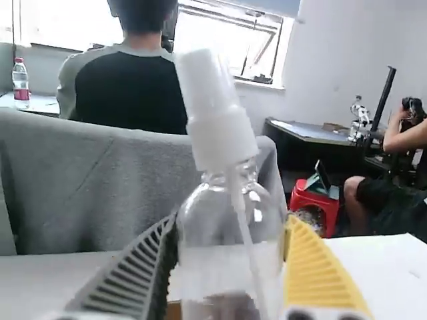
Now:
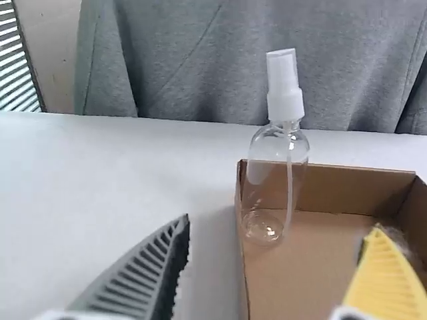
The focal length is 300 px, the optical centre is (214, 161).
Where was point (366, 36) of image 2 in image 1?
hidden
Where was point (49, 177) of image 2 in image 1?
out of view
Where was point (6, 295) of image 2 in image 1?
out of view
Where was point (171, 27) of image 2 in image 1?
[53, 178]
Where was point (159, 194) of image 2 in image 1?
out of view
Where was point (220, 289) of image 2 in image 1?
out of view
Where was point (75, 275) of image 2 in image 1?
out of view
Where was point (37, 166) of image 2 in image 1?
out of view
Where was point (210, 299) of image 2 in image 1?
out of view
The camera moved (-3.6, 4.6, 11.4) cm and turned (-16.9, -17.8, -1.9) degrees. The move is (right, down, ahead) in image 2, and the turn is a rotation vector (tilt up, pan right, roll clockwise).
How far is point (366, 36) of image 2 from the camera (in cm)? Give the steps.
Same point in image 1: hidden, so can't triangulate
Depth ≈ 37.4 cm
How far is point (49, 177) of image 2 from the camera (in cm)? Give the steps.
Same point in image 1: out of view, so can't triangulate
Depth ≈ 33.9 cm
